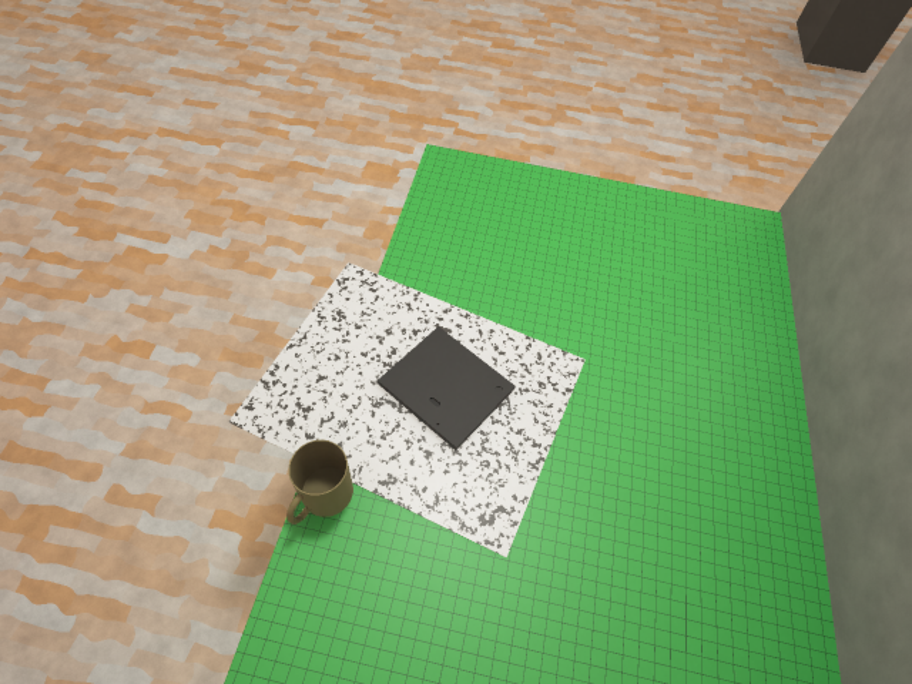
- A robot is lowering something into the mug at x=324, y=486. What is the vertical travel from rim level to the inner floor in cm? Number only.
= 10.4
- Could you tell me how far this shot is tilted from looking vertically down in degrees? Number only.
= 33
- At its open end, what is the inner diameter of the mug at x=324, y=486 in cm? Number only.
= 7.8
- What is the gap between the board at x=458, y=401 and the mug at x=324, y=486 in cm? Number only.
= 14.7
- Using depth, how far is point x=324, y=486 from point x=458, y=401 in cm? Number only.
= 25.8
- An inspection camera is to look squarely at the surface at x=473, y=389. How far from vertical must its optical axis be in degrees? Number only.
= 0
